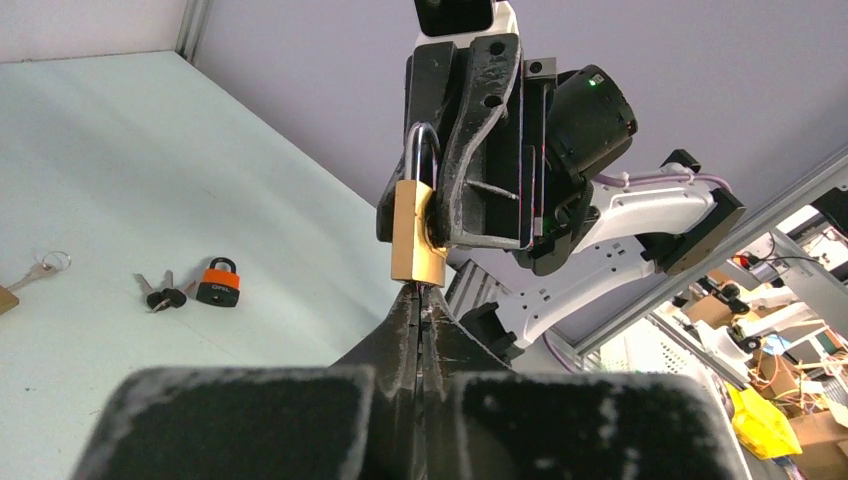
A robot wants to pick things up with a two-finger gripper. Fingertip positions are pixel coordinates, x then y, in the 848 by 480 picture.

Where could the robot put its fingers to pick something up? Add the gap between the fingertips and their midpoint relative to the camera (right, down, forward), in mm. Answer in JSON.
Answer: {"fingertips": [[161, 287], [171, 316]], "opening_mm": 41, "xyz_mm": [-295, 69, 484]}

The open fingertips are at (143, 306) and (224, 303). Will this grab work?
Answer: No

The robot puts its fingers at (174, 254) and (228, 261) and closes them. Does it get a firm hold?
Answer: No

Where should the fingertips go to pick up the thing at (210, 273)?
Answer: [[190, 279], [244, 285]]

